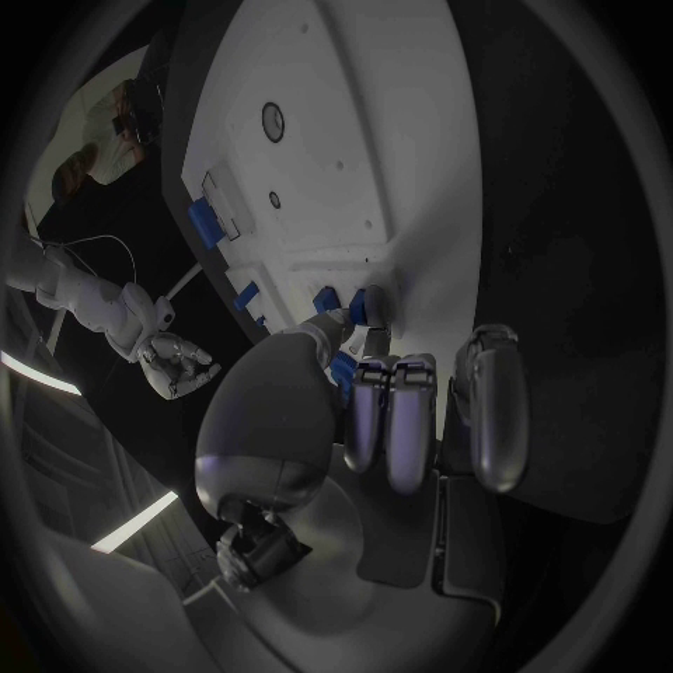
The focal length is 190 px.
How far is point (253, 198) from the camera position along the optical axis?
159 mm

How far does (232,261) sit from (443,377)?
1.121 feet

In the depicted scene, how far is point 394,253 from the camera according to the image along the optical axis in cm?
11.4

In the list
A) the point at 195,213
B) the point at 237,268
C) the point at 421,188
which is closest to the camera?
the point at 421,188

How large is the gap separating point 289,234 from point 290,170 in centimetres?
4.9

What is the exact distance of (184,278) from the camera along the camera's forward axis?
992 mm

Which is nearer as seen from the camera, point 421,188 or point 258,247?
point 421,188

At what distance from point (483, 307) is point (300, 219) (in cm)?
13.5

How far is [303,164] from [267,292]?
168 millimetres

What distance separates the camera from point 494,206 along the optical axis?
0.064 meters

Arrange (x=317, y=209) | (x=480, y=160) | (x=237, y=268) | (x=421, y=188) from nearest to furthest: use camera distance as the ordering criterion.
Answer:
(x=480, y=160) < (x=421, y=188) < (x=317, y=209) < (x=237, y=268)

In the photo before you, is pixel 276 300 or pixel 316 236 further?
pixel 276 300

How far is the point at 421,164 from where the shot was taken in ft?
0.234

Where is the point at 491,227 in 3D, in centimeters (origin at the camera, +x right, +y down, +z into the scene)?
(7.7, -4.4, 7.0)

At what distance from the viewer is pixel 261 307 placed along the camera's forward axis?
0.968ft

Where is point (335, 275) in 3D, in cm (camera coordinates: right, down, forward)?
(-0.2, -4.0, 14.9)

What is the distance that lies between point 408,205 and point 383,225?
1.7 centimetres

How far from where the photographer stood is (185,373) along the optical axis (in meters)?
0.311

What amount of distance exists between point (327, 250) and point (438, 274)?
0.286ft

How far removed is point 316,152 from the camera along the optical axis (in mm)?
89

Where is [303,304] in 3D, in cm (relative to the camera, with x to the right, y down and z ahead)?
(-3.9, -2.9, 20.9)

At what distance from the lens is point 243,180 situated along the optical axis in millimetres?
150

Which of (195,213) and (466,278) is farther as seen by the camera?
(195,213)
